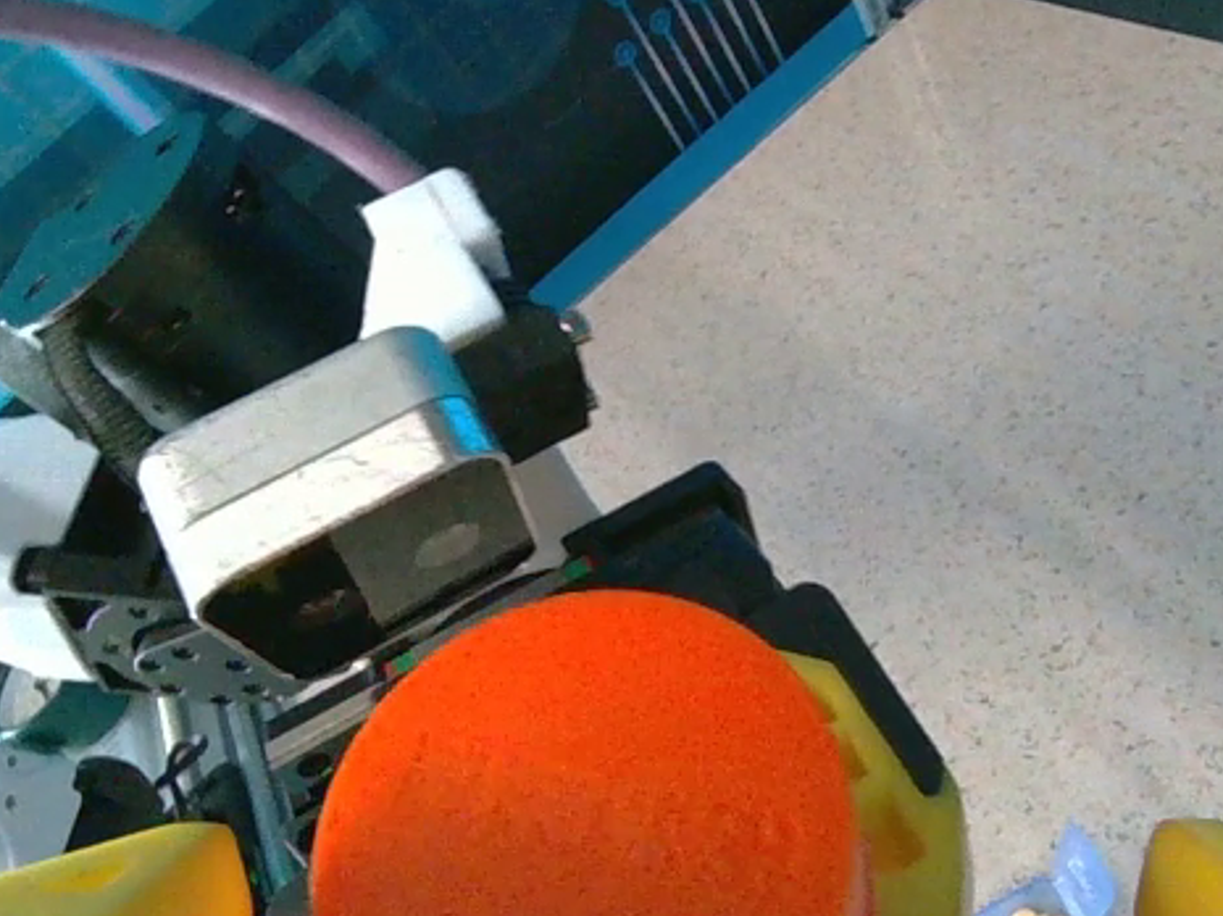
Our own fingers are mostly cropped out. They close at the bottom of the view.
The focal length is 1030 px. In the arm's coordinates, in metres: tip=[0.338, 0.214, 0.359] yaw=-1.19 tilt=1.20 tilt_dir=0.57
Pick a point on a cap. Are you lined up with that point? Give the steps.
Cap: at (587, 862)
Going straight down, the gripper lands at: (689, 874)
Gap right in the image ≈ -0.001 m
Gap up in the image ≈ -0.004 m
Image right, in the arm's axes = (cos(yaw), sin(yaw)) = (cos(-1.19), sin(-1.19)) = (0.372, -0.928)
Image up, in the arm's axes = (-sin(yaw), cos(yaw)) = (0.928, 0.372)
Move = gap right × image right + gap up × image up = -0.001 × (0.372, -0.928) + (-0.004) × (0.928, 0.372) = (-0.004, -0.001) m
New position = tip + move = (0.338, 0.214) + (-0.004, -0.001) = (0.334, 0.213) m
Length of the move = √((-0.004)² + (-0.001)²) = 0.004 m
Lined up (within 0.02 m)? 0.004 < 0.02, so yes
